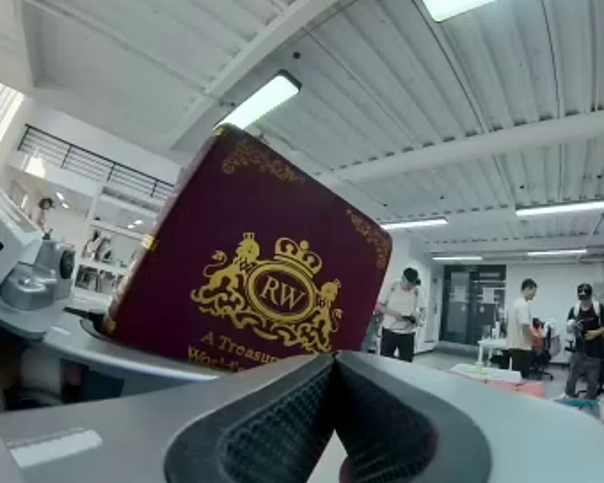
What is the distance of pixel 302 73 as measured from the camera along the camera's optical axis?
203.7 cm

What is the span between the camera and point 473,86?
1.677 meters

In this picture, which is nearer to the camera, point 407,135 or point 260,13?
point 260,13

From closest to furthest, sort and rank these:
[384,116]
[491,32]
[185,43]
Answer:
[491,32] < [185,43] < [384,116]

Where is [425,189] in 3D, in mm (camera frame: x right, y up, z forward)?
(1811, 766, 3640)

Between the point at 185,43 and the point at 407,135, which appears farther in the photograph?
the point at 407,135

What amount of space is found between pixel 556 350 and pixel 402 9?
6.285 meters

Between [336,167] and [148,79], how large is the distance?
252.3 centimetres

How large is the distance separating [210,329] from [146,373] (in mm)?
44

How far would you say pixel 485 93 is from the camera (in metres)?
1.697

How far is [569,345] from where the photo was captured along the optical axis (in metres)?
4.042

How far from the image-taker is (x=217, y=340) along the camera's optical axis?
15.2 centimetres

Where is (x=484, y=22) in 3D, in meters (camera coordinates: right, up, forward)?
(1.117, 1.385, 1.147)

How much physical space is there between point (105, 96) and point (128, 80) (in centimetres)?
61.2

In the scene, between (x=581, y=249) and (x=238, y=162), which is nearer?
(x=238, y=162)

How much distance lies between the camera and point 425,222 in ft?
12.372

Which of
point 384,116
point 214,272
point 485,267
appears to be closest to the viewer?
point 214,272

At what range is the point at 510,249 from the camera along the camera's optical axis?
477.5 cm

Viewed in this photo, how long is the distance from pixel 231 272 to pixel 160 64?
287.6 centimetres

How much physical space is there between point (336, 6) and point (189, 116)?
194.4 cm

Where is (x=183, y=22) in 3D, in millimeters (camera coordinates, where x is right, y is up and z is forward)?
(-957, 1657, 1636)

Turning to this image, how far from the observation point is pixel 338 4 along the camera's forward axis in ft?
4.425

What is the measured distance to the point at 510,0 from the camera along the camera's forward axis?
0.937m
